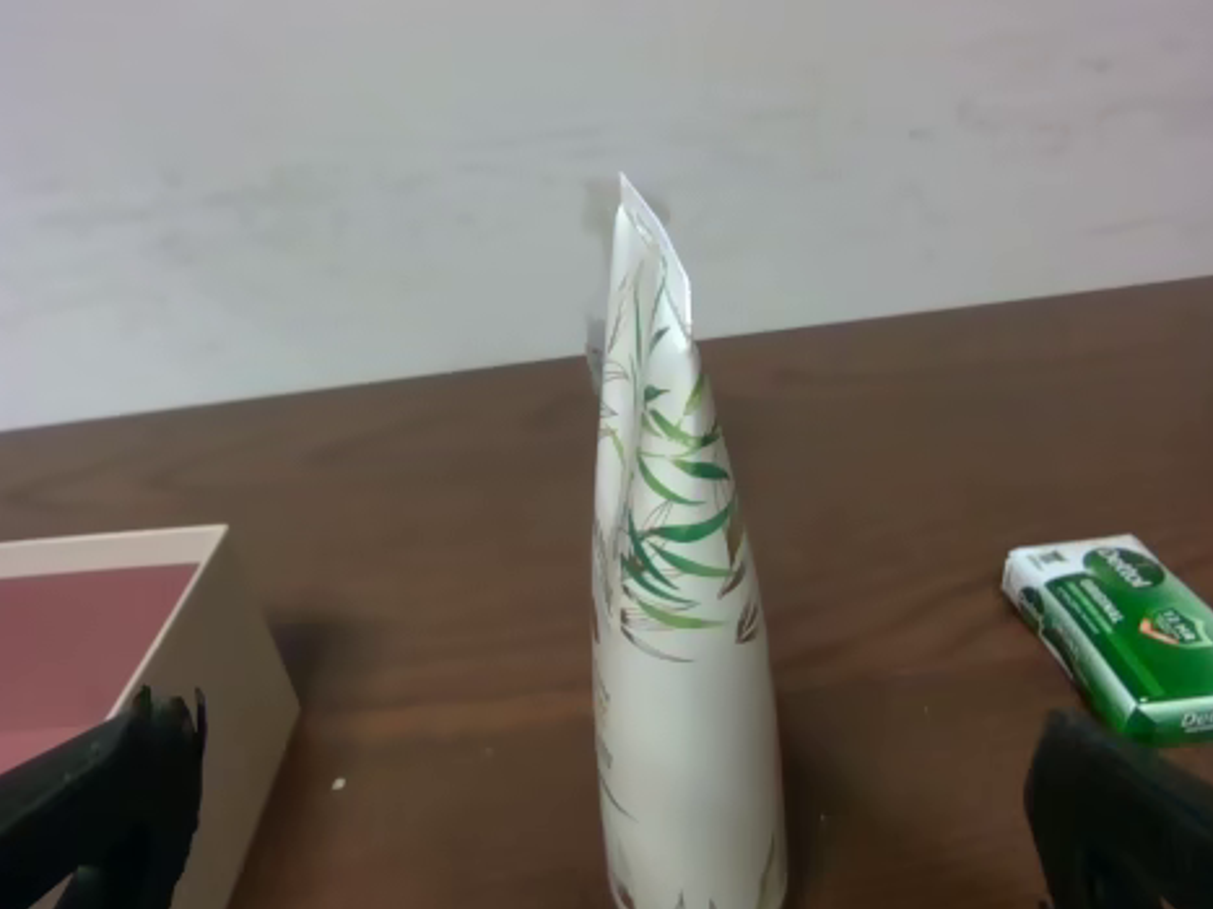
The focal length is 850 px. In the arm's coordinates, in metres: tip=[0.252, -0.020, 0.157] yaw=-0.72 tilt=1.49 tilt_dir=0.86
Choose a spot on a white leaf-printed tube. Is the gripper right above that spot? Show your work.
White leaf-printed tube: at (679, 598)
Going straight down, the gripper lands: below the image
Offset right in the image ≈ 0.009 m
Offset up in the image ≈ 0.069 m
Image right, in the arm's axes = (cos(yaw), sin(yaw)) = (cos(-0.72), sin(-0.72)) = (0.752, -0.659)
Image up, in the arm's axes = (-sin(yaw), cos(yaw)) = (0.659, 0.752)
Move = offset right × image right + offset up × image up = 0.009 × (0.752, -0.659) + 0.069 × (0.659, 0.752) = (0.052, 0.046) m
New position = tip + move = (0.252, -0.020) + (0.052, 0.046) = (0.304, 0.026) m
Length of the move = √(0.052² + 0.046²) = 0.069 m
Lined up (within 0.02 m)? 0.069 ≥ 0.02, so no
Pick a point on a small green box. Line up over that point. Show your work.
Small green box: at (1141, 637)
Going straight down, the gripper lands: below the image
Offset right in the image ≈ 0.163 m
Offset up in the image ≈ 0.160 m
Image right, in the arm's axes = (cos(yaw), sin(yaw)) = (cos(-0.72), sin(-0.72)) = (0.752, -0.659)
Image up, in the arm's axes = (-sin(yaw), cos(yaw)) = (0.659, 0.752)
Move = offset right × image right + offset up × image up = 0.163 × (0.752, -0.659) + 0.160 × (0.659, 0.752) = (0.228, 0.013) m
New position = tip + move = (0.252, -0.020) + (0.228, 0.013) = (0.480, -0.007) m
Length of the move = √(0.228² + 0.013²) = 0.228 m
Lined up to begin with (within 0.02 m)? 0.228 ≥ 0.02, so no
